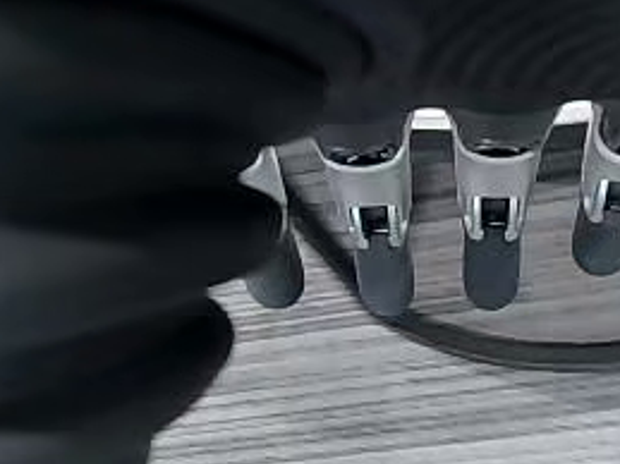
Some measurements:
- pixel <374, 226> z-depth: 158mm
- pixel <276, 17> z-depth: 64mm
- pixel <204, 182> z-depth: 69mm
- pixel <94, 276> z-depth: 57mm
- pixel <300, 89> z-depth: 81mm
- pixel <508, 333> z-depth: 594mm
